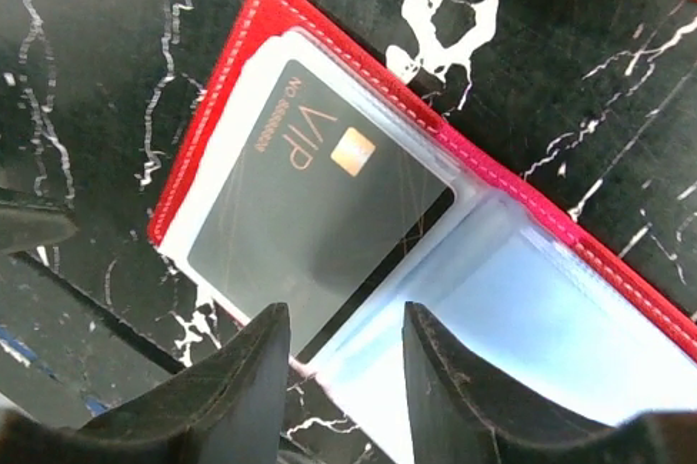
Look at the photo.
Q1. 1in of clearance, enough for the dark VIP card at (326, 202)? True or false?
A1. False

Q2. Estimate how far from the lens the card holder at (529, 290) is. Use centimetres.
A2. 13.9cm

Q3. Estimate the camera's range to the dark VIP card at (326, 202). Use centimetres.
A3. 15.3cm

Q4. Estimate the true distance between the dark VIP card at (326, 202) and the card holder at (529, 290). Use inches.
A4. 2.3in

